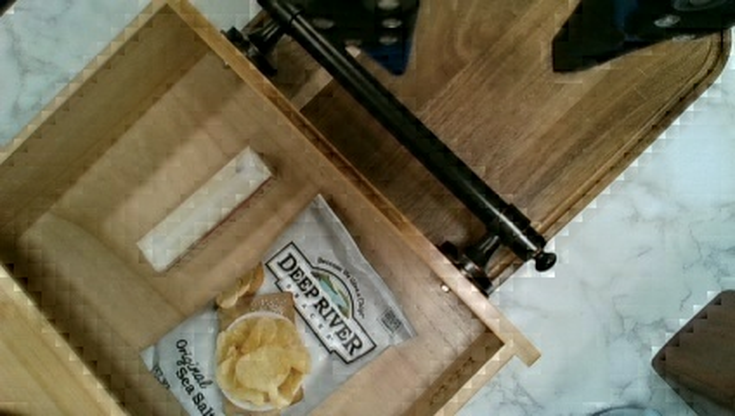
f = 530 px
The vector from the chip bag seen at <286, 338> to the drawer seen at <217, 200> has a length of 11.8 cm.
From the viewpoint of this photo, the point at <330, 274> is 40.2 cm away.
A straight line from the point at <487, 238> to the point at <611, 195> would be 13.8 cm long.
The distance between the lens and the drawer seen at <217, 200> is 41.2 cm.
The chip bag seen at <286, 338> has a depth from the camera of 38.5 cm.
